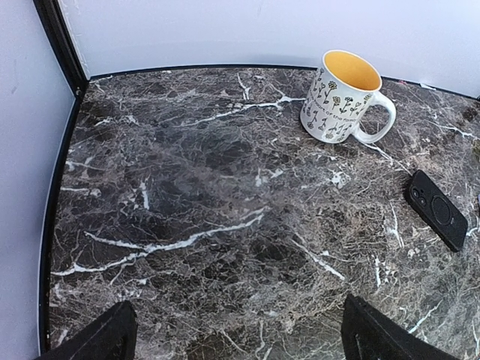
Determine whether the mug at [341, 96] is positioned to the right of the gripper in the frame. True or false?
True.

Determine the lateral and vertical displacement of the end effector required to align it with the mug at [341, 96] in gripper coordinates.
Right: 13.0cm / up: 6.5cm.

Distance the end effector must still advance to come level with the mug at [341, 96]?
24.5cm.

